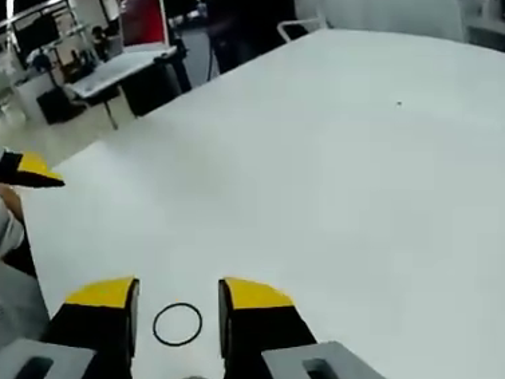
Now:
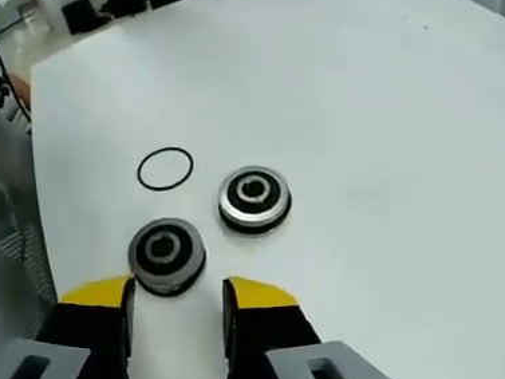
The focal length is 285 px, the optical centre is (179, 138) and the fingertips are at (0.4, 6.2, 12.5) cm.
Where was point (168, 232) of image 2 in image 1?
out of view
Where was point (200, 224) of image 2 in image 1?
[216, 377]
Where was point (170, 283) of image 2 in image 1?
out of view
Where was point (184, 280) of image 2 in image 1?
out of view
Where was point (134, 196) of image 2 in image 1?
[155, 352]
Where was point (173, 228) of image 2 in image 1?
out of view
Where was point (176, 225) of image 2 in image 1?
out of view
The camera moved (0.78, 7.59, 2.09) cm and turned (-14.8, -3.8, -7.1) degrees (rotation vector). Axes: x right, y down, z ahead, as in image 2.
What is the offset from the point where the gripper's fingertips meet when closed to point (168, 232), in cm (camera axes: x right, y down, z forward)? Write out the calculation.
Same point in image 1: out of view, so can't triangulate
Depth ≈ 15.2 cm
Right of the camera ≈ -0.6 cm
Down from the camera ≈ 5.2 cm
From the fingertips = (right, down, depth) − fingertips = (-0.6, 5.2, 15.2) − (0.4, 6.2, 12.5) = (-1.0, -1.0, 2.7) cm
Would closing now pinch that exact spot? no
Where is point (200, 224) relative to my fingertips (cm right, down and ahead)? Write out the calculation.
Same point in image 1: (216, 377)
Lens distortion: too large to triangulate
Depth ≈ 17.2 cm
Right of the camera = (x − centre x) × depth ÷ focal length = (200 − 179) × 17.2 ÷ 285 = 1.3 cm
Down from the camera = (y − centre y) × depth ÷ focal length = (224 − 138) × 17.2 ÷ 285 = 5.2 cm
From the fingertips = (right, down, depth) − fingertips = (1.3, 5.2, 17.2) − (0.4, 6.2, 12.5) = (0.9, -1.0, 4.7) cm
Would closing now pinch that exact spot? no
